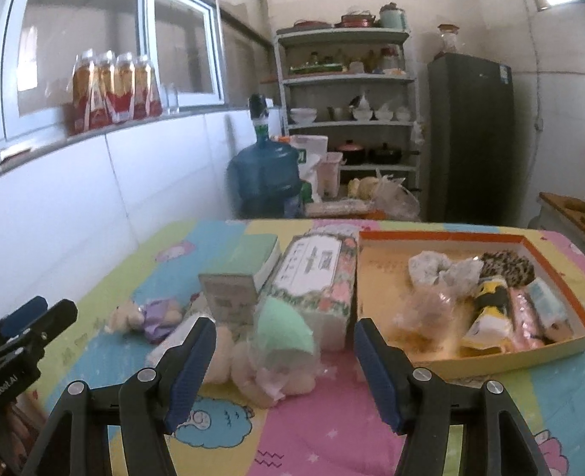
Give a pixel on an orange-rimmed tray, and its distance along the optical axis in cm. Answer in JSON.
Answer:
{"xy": [442, 237], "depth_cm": 34.7}

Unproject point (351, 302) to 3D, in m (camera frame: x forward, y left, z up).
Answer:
(0.224, -0.052, -0.057)

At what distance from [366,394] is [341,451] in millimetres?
55

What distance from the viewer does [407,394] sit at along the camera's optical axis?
2.49 inches

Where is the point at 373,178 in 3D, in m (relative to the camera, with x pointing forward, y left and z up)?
(1.200, -0.388, 0.286)

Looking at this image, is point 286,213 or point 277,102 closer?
point 286,213

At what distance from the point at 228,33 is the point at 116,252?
1.607m

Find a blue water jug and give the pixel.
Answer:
(265, 175)

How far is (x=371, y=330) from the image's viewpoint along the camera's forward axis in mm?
97

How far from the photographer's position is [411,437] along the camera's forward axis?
0.152ft

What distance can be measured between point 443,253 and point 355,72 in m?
1.966

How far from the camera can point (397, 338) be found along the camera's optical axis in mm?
227

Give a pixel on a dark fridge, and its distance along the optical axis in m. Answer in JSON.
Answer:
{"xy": [469, 137], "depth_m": 1.398}

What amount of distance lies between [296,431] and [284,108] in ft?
6.236

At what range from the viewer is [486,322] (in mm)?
187

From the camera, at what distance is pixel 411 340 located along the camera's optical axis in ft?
0.728

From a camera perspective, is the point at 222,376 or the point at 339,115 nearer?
the point at 222,376

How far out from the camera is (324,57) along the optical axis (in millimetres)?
1776

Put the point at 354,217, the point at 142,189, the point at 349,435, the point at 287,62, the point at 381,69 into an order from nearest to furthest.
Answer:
the point at 349,435
the point at 142,189
the point at 354,217
the point at 381,69
the point at 287,62

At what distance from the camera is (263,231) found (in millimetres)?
484

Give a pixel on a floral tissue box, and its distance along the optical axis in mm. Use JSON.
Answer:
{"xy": [318, 277], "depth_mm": 241}

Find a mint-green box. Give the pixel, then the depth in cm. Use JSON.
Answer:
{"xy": [242, 273], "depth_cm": 24.6}
